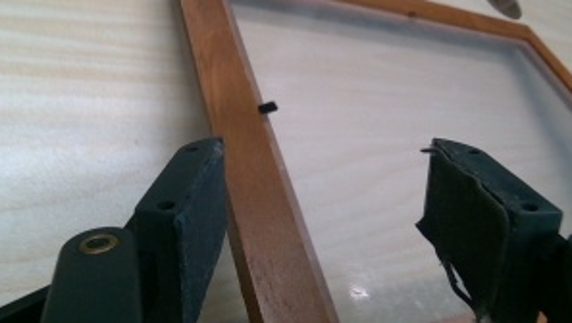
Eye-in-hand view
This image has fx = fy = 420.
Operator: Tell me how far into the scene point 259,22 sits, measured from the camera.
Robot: 200mm or so.
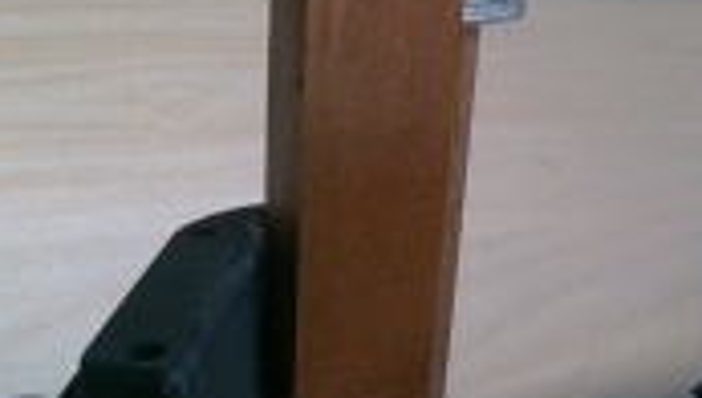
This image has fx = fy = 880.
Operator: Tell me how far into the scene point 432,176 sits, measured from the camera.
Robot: 85mm or so.
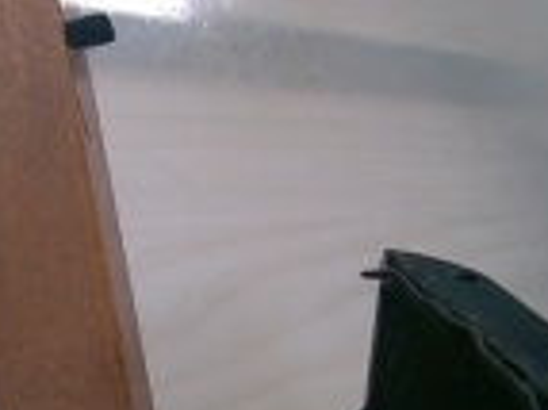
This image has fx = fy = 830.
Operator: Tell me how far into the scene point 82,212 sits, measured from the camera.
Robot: 93mm or so.
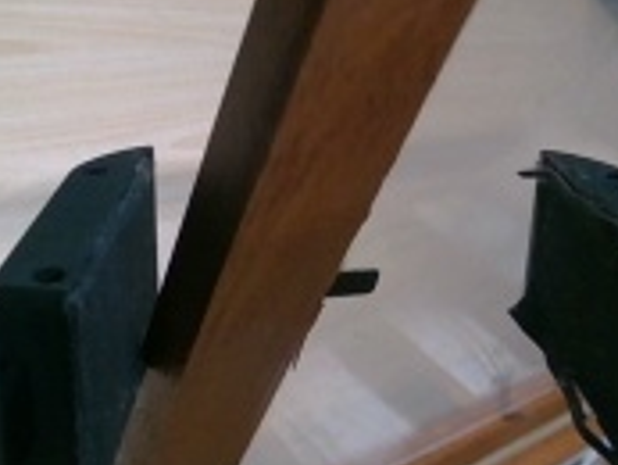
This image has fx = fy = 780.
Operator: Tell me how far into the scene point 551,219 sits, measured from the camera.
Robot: 91mm or so.
